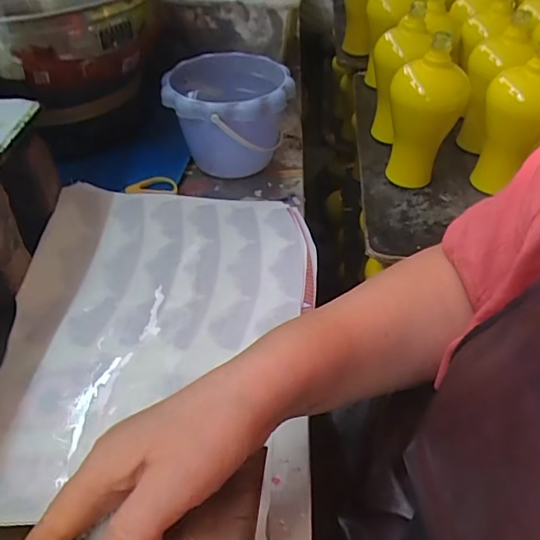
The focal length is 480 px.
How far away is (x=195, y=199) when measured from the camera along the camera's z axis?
0.57 m

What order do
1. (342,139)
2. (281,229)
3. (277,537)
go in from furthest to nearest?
1. (342,139)
2. (281,229)
3. (277,537)

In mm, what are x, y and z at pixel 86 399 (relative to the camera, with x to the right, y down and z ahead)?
(-149, 105, 387)

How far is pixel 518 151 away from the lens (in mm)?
649

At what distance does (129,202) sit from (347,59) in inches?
33.76

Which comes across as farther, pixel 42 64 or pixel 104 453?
pixel 42 64

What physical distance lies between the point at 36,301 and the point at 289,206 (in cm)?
29.5

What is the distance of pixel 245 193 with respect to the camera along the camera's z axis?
59.3 cm

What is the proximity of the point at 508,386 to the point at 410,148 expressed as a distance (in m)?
0.53

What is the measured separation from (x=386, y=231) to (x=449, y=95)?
20.0 cm

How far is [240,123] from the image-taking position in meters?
0.53

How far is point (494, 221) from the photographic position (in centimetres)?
30.2

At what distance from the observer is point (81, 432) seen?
36.7 centimetres

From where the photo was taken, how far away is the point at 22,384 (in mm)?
399

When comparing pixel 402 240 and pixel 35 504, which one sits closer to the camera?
pixel 35 504

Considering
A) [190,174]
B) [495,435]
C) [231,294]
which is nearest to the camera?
[495,435]

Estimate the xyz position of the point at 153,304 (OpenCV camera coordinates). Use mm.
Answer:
(-110, 33, 451)

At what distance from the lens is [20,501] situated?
0.33 m

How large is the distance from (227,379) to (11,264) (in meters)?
0.28

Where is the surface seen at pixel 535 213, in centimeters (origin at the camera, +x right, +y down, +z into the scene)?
(13.5, -2.9, 24.2)

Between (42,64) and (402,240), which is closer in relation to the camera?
(42,64)

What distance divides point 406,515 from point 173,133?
22.05 inches

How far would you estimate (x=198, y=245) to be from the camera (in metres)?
0.52
